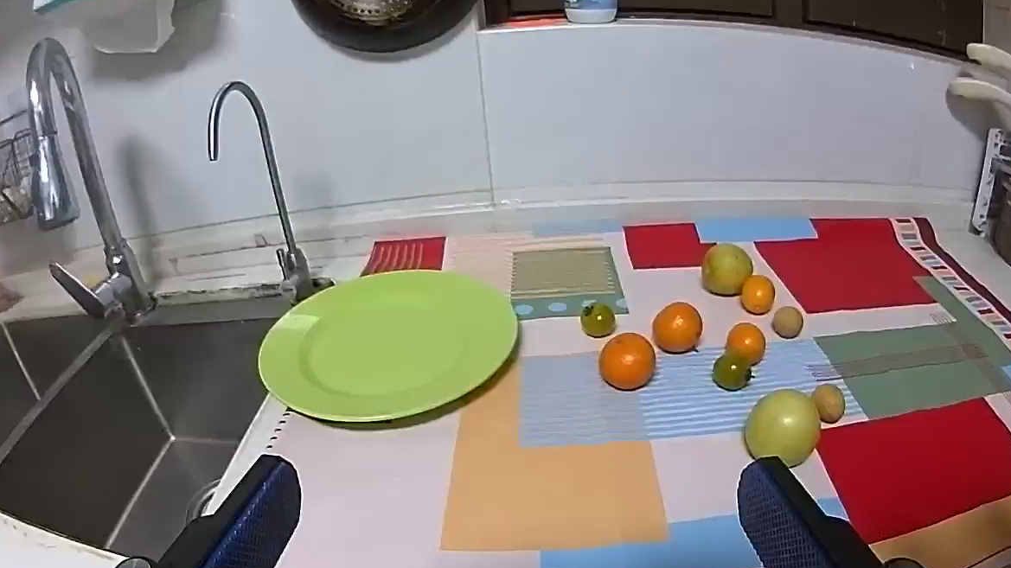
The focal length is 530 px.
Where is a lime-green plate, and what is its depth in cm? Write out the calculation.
Pixel: (387, 343)
Endpoints: (260, 373), (517, 318)
Size in pixels = √((517 - 260)² + (373 - 318)²) = 263 px
Physical size ≈ 22.1 cm
Depth = focal length · physical size / size in pixels = 530 · 22.1 / 263 = 44.5 cm
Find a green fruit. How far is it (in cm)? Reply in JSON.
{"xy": [782, 425], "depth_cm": 28.9}
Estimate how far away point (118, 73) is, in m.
0.520
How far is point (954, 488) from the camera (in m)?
0.254
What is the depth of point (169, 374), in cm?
60.6
